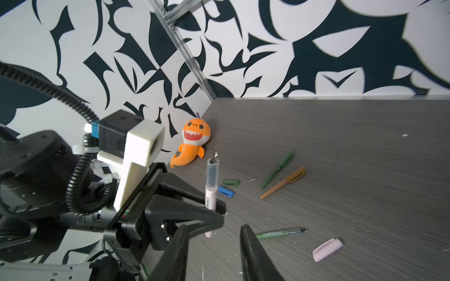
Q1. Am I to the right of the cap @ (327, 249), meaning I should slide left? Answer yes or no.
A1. no

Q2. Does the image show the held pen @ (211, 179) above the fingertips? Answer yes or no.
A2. Yes.

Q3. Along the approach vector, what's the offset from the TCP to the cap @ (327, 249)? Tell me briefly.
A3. Approx. 11.7 cm.

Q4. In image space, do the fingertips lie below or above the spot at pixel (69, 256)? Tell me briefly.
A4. The fingertips appear above the spot at pixel (69, 256) in the picture.

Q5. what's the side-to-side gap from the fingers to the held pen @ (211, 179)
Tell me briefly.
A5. Probably 0.2 cm to the left.

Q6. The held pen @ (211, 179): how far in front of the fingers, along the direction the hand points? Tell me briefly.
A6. Looks like 5.4 cm.

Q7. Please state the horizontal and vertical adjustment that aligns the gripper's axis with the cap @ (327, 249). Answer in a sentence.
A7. Shift 21.7 cm to the right and 21.8 cm down.

